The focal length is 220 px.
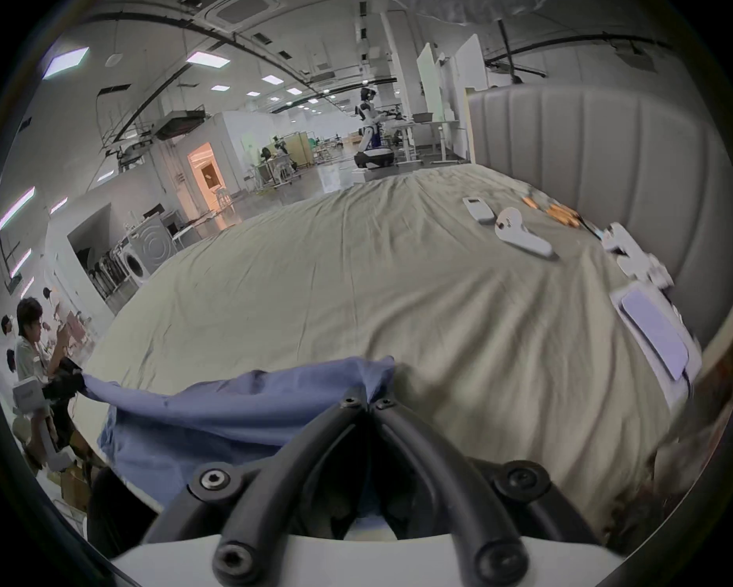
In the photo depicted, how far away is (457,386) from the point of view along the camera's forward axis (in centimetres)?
20.7

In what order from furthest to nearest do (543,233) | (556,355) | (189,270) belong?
(189,270)
(543,233)
(556,355)

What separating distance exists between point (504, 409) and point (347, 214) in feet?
2.013

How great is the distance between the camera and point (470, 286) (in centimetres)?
30.7

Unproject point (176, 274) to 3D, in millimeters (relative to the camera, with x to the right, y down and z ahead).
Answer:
(-809, -78, 722)

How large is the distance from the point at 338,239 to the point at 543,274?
436 mm

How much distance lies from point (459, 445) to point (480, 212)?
46.7 cm

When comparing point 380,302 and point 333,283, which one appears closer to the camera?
point 380,302

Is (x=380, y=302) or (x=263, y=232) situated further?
(x=263, y=232)

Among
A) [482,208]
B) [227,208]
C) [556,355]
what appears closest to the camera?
[556,355]

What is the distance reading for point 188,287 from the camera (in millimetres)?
561

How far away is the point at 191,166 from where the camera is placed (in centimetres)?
492.9

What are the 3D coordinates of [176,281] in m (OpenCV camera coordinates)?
(-0.728, -0.044, 0.650)

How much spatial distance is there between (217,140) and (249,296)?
7734mm

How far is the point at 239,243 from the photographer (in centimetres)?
72.0

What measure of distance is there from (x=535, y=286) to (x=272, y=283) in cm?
47.9

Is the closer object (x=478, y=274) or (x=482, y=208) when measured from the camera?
(x=478, y=274)

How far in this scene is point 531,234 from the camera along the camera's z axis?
0.320 m

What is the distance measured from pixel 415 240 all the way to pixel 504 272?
19.1 cm

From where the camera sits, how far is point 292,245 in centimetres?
55.9

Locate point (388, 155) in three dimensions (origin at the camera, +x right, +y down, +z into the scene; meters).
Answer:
(0.373, -2.406, 3.411)

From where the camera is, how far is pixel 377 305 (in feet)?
1.059

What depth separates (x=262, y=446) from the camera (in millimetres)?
162
